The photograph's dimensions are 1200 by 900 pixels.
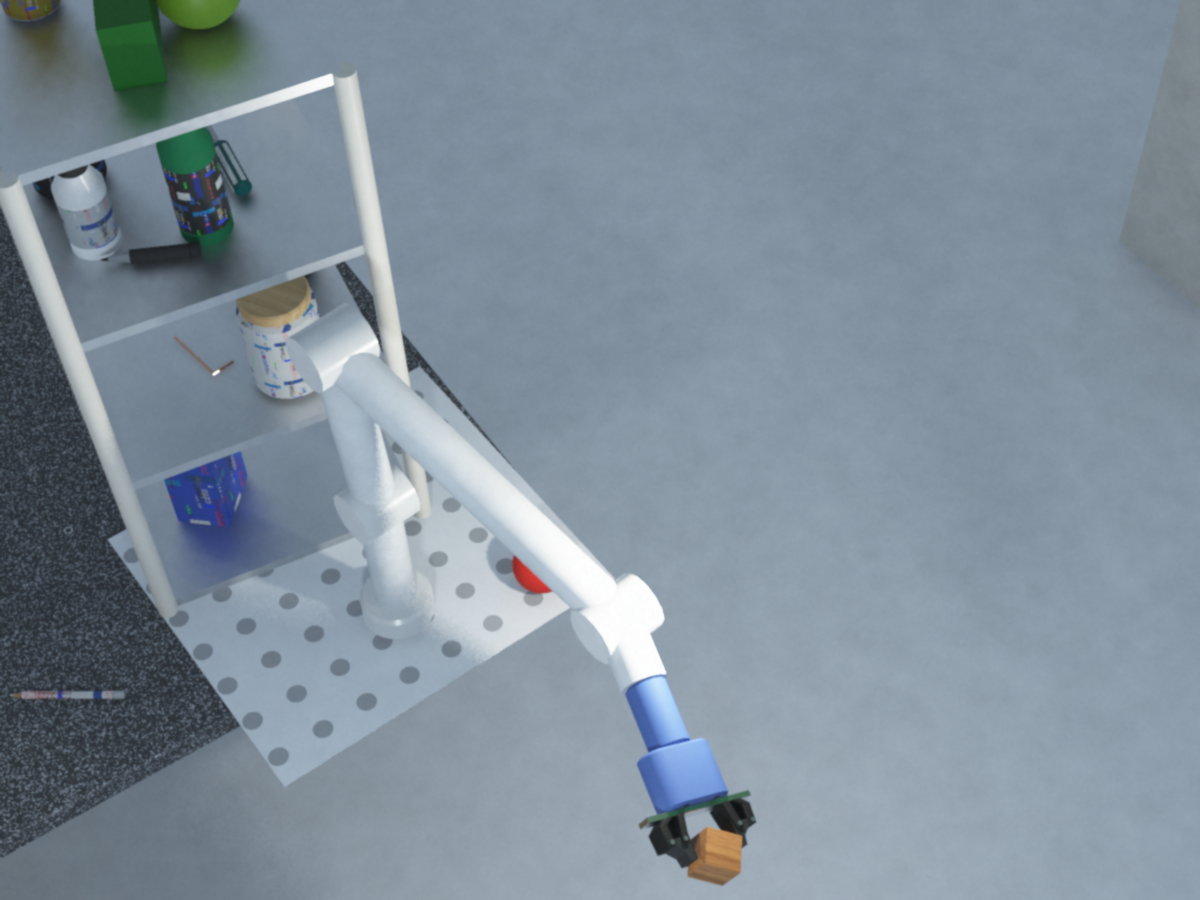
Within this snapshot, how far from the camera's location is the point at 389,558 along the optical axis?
6.487 ft

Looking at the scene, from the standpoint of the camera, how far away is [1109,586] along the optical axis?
285.9 centimetres

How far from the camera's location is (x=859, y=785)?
266.3 centimetres

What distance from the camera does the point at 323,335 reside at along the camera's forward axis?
1.75 m

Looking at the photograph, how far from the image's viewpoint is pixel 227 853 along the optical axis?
2629 millimetres

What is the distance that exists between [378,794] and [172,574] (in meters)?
0.68

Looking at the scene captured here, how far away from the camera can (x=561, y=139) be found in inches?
138.70

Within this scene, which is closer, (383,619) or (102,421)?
(102,421)

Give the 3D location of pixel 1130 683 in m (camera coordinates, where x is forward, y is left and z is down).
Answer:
(2.752, -0.774, 0.341)

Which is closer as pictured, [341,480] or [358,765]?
[341,480]

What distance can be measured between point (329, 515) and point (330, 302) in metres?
0.25

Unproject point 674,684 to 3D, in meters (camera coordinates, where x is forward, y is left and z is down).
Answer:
(2.776, -0.110, 0.345)

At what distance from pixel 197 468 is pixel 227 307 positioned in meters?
0.18

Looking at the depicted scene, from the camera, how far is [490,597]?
6.896 feet

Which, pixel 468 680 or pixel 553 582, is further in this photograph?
pixel 468 680

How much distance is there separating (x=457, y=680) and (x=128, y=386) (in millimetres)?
927

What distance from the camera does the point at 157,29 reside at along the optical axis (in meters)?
1.67
